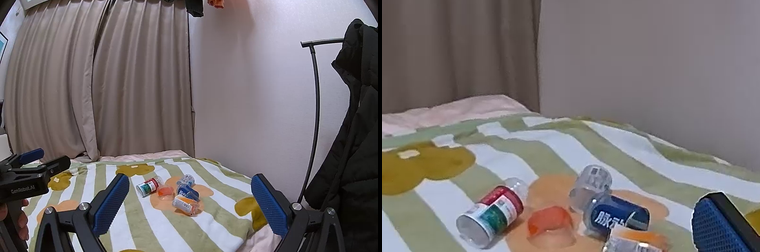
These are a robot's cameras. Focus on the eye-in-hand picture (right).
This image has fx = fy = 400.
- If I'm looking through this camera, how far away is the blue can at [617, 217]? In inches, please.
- Looks like 21.4 in.
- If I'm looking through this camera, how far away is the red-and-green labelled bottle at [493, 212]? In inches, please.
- Looks like 22.8 in.
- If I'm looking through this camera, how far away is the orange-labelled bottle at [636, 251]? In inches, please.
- Looks like 18.4 in.
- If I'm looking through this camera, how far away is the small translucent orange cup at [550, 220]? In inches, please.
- Looks like 23.9 in.
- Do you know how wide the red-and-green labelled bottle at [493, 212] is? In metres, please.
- 0.063 m wide.
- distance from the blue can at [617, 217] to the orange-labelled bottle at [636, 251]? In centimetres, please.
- Around 7.9 cm.
